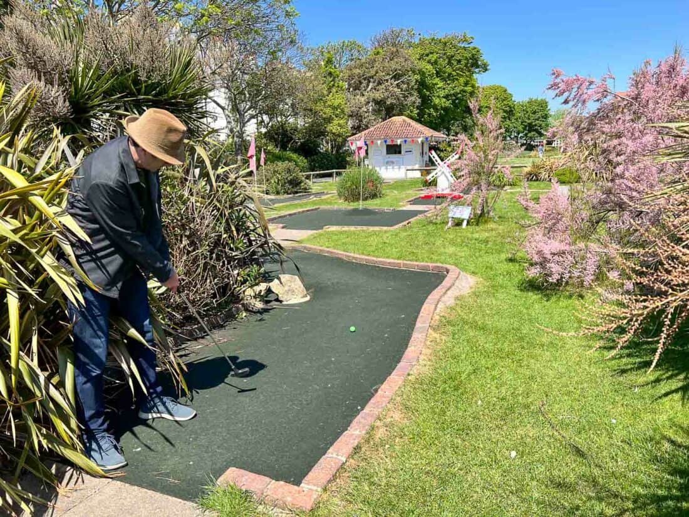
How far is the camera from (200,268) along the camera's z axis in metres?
5.14

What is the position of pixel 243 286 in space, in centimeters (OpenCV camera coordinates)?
(-120, 34, 589)

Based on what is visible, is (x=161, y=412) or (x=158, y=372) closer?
(x=161, y=412)

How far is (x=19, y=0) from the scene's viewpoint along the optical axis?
4848mm

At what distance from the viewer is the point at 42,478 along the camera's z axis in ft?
8.85

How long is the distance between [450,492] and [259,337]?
112 inches

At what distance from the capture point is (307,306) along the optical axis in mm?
6148

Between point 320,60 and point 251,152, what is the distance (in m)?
27.6

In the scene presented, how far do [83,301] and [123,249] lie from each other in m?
0.42

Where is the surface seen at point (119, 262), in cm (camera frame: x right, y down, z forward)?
(-136, 2, 299)

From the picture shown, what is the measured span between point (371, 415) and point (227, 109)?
27728 mm

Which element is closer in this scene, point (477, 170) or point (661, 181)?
point (661, 181)

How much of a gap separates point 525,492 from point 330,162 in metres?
32.7

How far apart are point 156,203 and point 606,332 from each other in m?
4.12

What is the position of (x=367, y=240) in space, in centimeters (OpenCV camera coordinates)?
(48, -36, 1005)

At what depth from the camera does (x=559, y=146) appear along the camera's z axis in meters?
6.84

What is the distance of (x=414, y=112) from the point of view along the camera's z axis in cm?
4191

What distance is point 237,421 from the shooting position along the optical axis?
3.49 meters

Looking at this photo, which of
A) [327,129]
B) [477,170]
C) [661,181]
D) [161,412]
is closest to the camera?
[161,412]

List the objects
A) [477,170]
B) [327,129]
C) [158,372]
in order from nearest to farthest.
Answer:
[158,372] < [477,170] < [327,129]

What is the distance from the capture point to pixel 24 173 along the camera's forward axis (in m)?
3.18

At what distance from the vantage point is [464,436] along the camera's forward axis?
10.7ft

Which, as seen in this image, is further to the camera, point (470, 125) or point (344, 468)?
point (470, 125)
